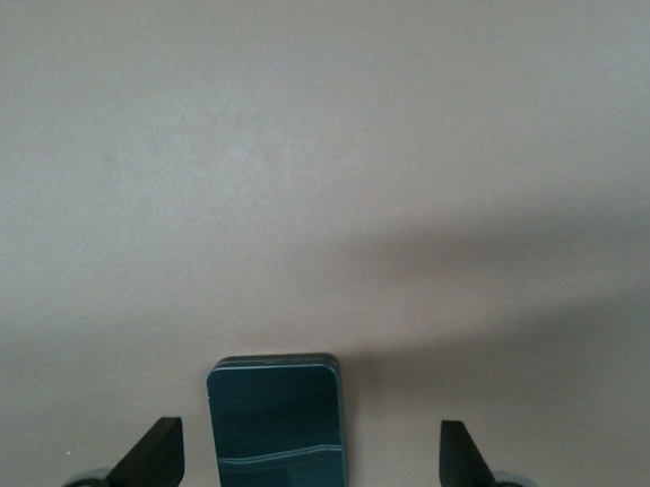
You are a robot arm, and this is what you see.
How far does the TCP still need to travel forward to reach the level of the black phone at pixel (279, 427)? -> 70 mm
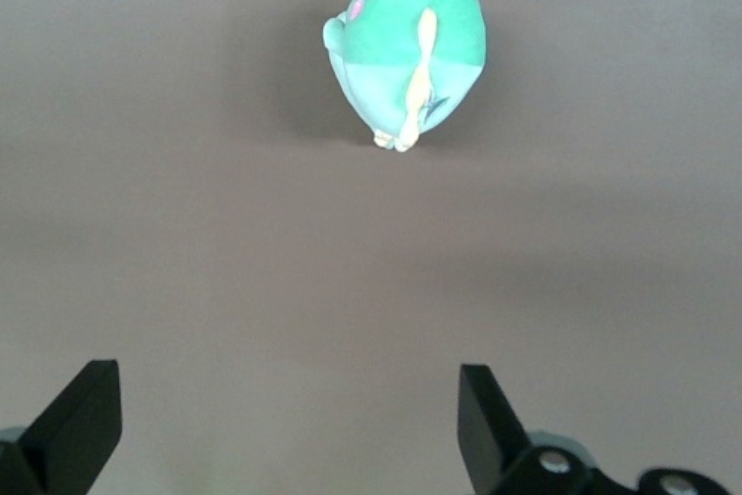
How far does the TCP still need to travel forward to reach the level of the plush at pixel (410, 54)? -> 234 mm
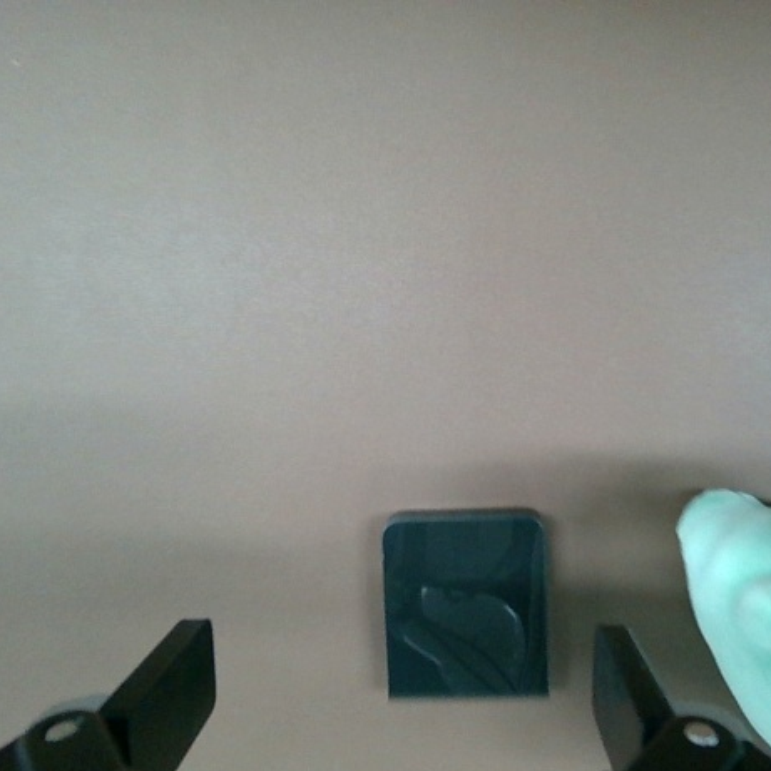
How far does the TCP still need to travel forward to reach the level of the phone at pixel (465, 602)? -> 121 mm
